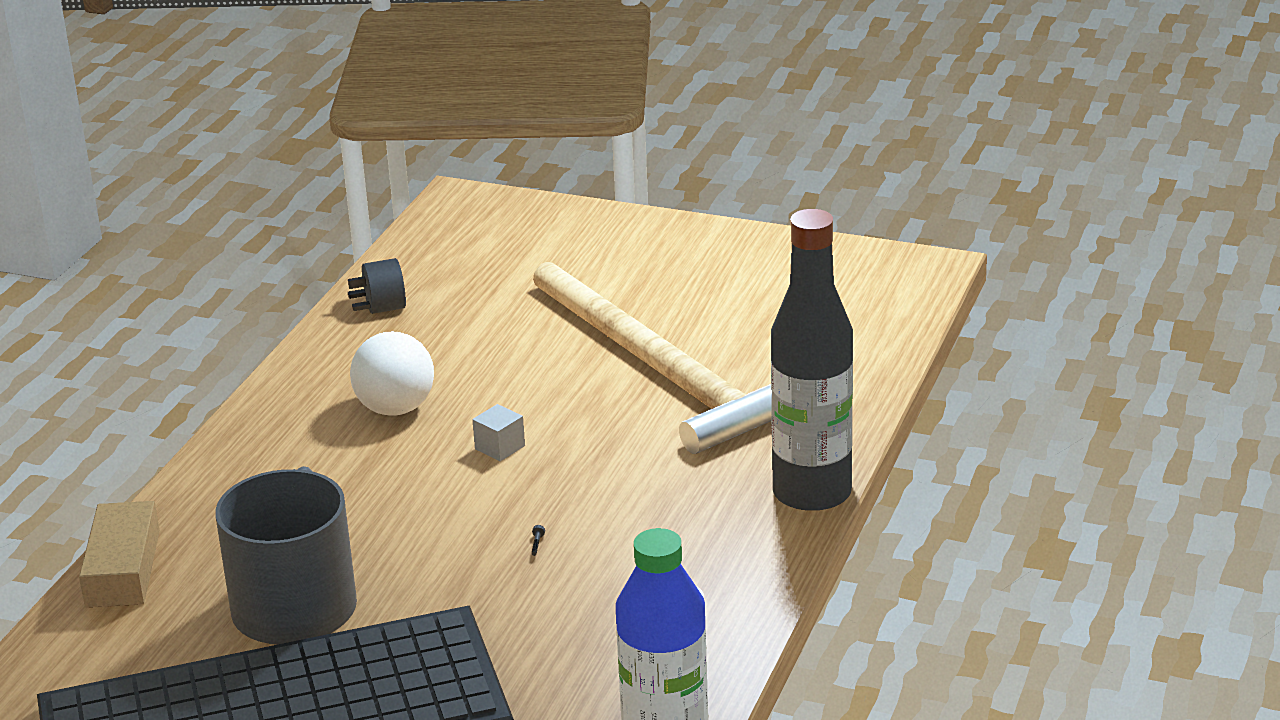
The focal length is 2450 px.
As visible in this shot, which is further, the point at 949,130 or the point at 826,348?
the point at 949,130

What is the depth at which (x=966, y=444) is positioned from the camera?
3.474 meters

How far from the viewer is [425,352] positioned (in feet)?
6.373

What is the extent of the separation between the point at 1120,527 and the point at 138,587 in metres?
1.840

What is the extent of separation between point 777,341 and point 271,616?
40.9 cm

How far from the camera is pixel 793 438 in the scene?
5.898ft

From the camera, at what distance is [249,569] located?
1.683 m

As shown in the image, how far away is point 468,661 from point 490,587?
10.7 centimetres

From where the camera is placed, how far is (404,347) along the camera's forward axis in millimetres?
1928

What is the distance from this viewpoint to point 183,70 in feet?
15.288

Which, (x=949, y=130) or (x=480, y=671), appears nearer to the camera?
(x=480, y=671)

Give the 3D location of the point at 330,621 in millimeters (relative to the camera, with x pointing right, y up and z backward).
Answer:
(-217, -183, -1717)

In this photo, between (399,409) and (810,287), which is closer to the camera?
(810,287)

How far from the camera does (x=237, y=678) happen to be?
165.6 centimetres

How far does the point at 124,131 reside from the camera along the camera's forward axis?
4.443 metres

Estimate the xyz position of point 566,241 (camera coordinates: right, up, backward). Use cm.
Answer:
(-6.6, 10.6, -219.6)

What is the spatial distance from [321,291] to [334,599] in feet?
7.353
